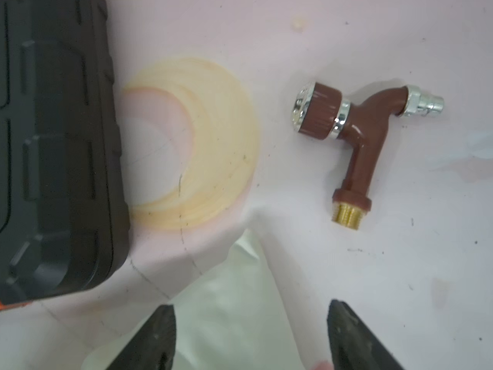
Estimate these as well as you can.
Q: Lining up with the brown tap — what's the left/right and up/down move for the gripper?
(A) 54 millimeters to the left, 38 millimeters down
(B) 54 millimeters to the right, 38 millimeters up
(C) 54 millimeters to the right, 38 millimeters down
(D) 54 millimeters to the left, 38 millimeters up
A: (B)
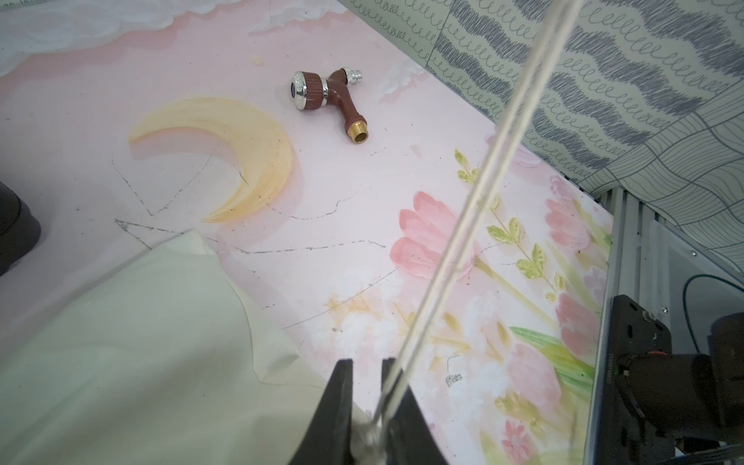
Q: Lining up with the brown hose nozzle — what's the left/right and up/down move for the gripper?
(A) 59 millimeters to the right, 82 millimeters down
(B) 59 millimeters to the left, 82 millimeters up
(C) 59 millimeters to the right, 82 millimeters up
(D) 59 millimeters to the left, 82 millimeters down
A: (B)
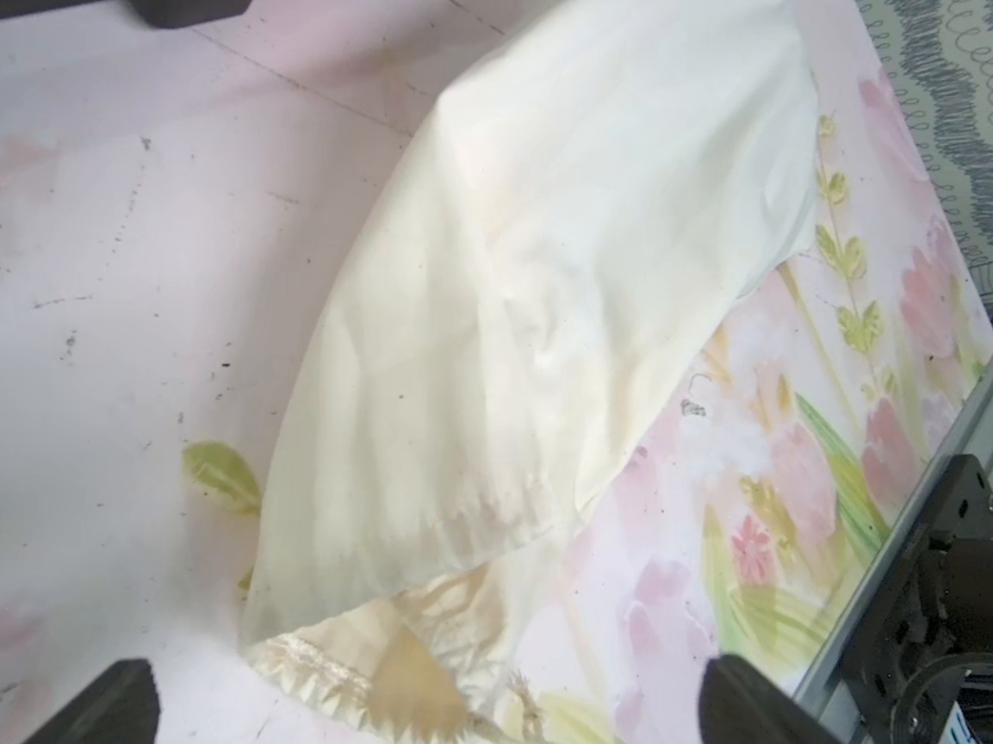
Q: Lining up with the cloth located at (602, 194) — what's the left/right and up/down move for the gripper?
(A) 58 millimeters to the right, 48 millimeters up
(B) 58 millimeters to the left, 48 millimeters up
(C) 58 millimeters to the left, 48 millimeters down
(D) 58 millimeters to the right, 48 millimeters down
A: (A)
